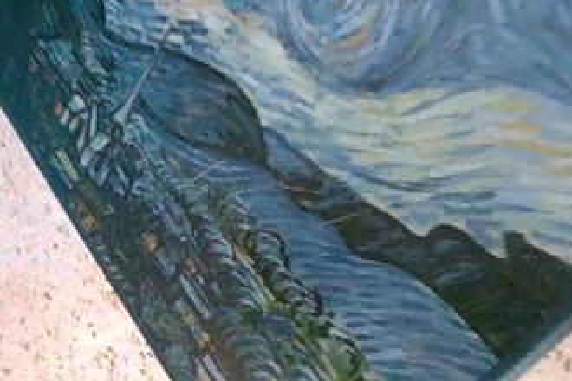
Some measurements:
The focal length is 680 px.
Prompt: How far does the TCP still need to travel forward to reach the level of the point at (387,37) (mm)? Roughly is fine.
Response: 19 mm

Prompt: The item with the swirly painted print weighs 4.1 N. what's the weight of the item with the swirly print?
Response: It weighs 4.1 N.

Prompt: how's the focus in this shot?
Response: a bit soft and grainy

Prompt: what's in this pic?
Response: A tilted close-up of a Starry Night style painted print with swirling sky, blue hills and a village, lying against a pale speckled surface.

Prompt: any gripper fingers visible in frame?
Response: no, none visible

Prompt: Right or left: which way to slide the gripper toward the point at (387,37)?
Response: right

